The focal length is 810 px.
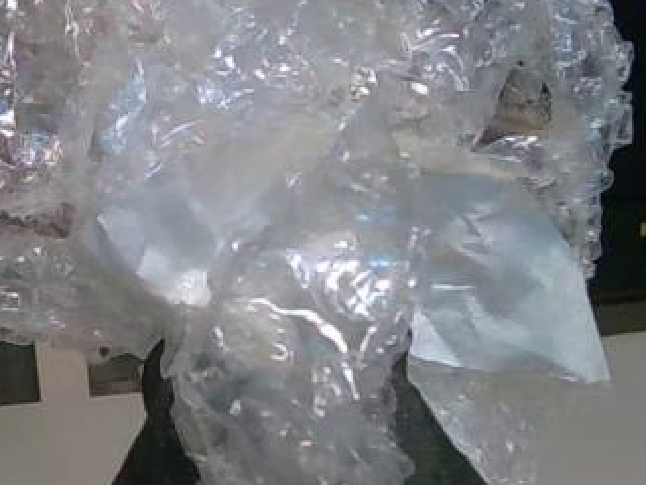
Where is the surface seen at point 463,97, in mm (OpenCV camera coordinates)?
(16, -17, 99)

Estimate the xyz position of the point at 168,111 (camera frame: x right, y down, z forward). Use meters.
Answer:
(-0.016, -0.014, 0.083)

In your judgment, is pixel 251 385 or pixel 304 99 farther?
pixel 304 99

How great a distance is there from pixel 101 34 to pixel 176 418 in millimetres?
47

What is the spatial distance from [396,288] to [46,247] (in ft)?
0.13

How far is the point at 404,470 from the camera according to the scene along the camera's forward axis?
6.6 centimetres

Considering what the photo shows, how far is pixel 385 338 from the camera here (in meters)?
0.07

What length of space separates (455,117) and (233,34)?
28mm

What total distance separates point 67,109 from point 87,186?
13mm

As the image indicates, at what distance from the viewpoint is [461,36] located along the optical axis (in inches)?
4.00

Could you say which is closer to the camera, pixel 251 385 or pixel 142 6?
pixel 251 385

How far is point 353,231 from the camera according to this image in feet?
0.26

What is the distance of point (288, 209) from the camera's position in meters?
0.08

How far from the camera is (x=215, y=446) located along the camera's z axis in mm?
63

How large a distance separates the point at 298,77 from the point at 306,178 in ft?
0.05

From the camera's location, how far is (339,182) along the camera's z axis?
0.08 m

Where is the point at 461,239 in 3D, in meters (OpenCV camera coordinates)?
(0.016, 0.000, 0.099)

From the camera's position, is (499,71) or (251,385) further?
(499,71)

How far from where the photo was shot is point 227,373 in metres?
0.07

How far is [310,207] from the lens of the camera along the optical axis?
0.257ft
